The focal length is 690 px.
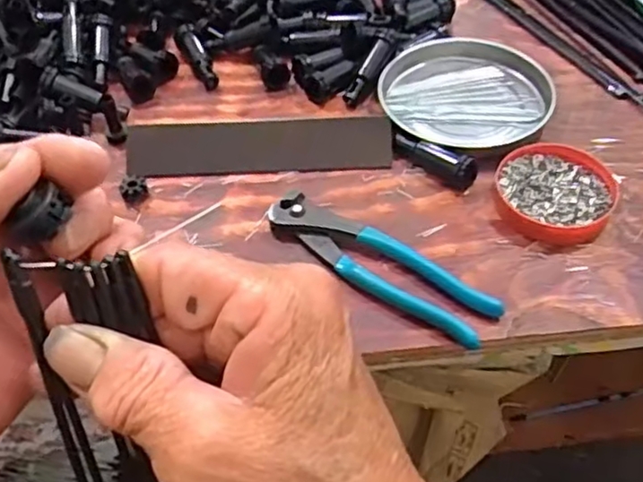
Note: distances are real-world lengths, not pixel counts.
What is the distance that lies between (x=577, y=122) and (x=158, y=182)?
12.76 inches

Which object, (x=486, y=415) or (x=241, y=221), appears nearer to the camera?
(x=241, y=221)

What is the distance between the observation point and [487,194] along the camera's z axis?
48.7cm

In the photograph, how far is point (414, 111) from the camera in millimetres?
544

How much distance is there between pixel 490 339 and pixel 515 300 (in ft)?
0.102

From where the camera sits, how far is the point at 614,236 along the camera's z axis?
0.455 meters

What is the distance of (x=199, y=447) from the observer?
6.69 inches

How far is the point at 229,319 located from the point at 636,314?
314 mm

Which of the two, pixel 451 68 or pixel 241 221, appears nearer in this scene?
pixel 241 221

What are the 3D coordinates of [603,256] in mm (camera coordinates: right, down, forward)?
(184, 10, 444)

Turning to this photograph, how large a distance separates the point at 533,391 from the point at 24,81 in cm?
91.2

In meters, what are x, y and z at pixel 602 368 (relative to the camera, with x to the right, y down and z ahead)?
(0.477, 0.217, 1.155)

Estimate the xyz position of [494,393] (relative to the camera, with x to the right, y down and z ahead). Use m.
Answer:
(0.212, 0.188, 0.838)

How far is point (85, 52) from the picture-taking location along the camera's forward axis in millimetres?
577

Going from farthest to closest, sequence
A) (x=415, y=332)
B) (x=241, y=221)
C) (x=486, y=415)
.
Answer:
(x=486, y=415), (x=241, y=221), (x=415, y=332)

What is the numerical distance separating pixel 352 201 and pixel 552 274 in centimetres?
14.4

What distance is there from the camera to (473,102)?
55.0cm

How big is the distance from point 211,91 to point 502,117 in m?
0.238

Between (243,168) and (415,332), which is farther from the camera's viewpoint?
(243,168)

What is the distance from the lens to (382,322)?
1.382ft

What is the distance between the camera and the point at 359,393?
0.615 feet

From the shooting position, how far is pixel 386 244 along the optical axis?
0.445 m

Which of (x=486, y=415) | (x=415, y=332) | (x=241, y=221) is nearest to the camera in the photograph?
(x=415, y=332)
